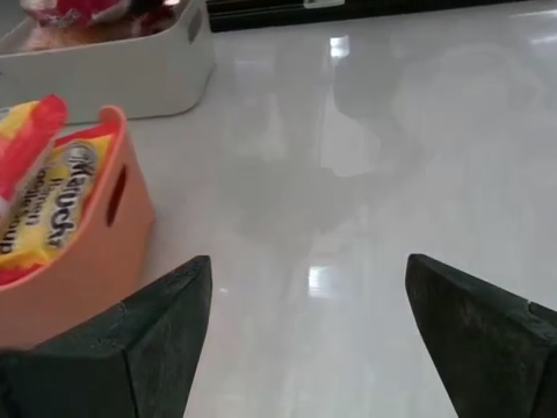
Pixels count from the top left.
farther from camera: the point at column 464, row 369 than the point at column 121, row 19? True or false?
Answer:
False.
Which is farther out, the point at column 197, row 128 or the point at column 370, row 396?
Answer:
The point at column 197, row 128.
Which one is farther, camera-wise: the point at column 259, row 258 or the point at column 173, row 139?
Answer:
The point at column 173, row 139.
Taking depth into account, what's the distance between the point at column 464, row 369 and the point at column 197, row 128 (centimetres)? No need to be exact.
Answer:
Approx. 32 cm.
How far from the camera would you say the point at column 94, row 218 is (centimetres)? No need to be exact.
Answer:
Approx. 19 cm.
